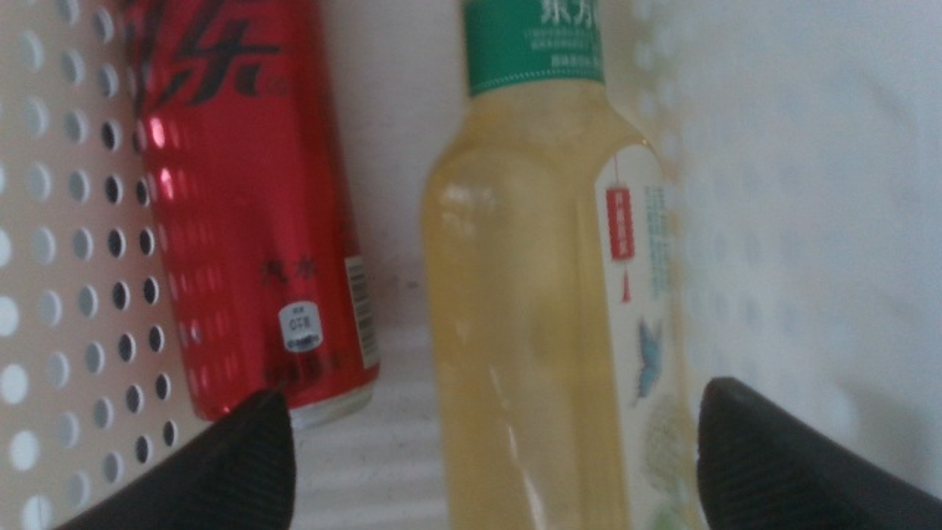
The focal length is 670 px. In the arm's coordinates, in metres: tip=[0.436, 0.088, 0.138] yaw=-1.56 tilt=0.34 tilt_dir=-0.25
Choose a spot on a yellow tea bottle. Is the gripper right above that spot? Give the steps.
Yellow tea bottle: pixel (545, 295)
Where the gripper would land: (472, 384)
Error right in the image ≈ 0.017 m
Error up in the image ≈ 0.022 m
Image right, in the arm's axes = (cos(yaw), sin(yaw)) = (cos(-1.56), sin(-1.56)) = (0.011, -1.000)
Image up, in the arm's axes = (-sin(yaw), cos(yaw)) = (1.000, 0.011)
Move = error right * image right + error up * image up = 0.017 * (0.011, -1.000) + 0.022 * (1.000, 0.011) = (0.022, -0.017) m
Goal = tip + move = (0.436, 0.088) + (0.022, -0.017) = (0.458, 0.071) m
Distance to move = sqrt(0.022^2 + (-0.017)^2) = 0.028 m
Lined up (within 0.02 m)? 0.028 >= 0.02, so no
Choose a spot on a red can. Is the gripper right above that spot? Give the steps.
Red can: pixel (252, 206)
Where the gripper would land: (472, 384)
Error right in the image ≈ -0.055 m
Error up in the image ≈ 0.046 m
Image right, in the arm's axes = (cos(yaw), sin(yaw)) = (cos(-1.56), sin(-1.56)) = (0.011, -1.000)
Image up, in the arm's axes = (-sin(yaw), cos(yaw)) = (1.000, 0.011)
Move = error right * image right + error up * image up = -0.055 * (0.011, -1.000) + 0.046 * (1.000, 0.011) = (0.045, 0.056) m
Goal = tip + move = (0.436, 0.088) + (0.045, 0.056) = (0.481, 0.144) m
Distance to move = sqrt(0.045^2 + 0.056^2) = 0.072 m
Lined up (within 0.02 m)? 0.072 >= 0.02, so no
